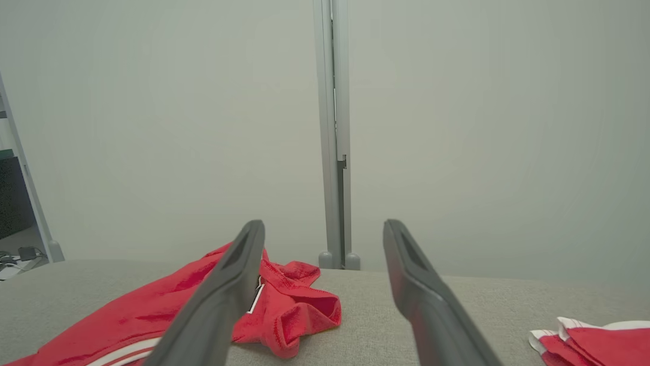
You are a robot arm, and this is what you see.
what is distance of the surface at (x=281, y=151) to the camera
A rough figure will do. About 75 centimetres.
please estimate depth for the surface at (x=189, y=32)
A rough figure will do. About 72 centimetres.
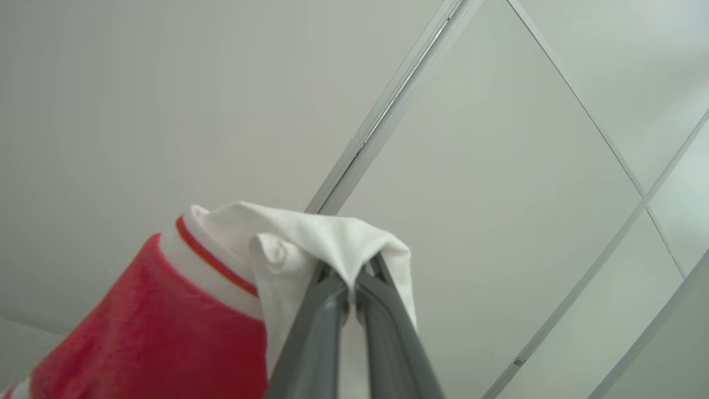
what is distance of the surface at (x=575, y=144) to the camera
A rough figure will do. About 71 centimetres.
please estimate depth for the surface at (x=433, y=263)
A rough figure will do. About 69 centimetres.
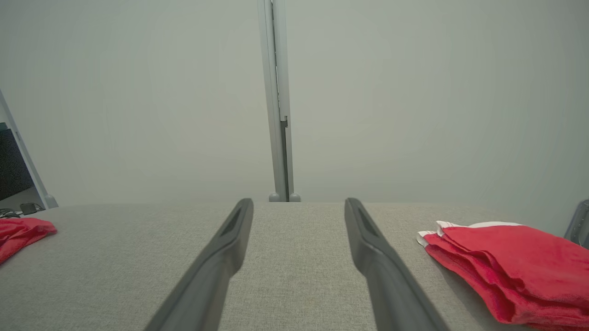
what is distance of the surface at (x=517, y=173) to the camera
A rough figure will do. About 68 centimetres.
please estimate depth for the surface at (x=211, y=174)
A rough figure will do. About 80 centimetres.
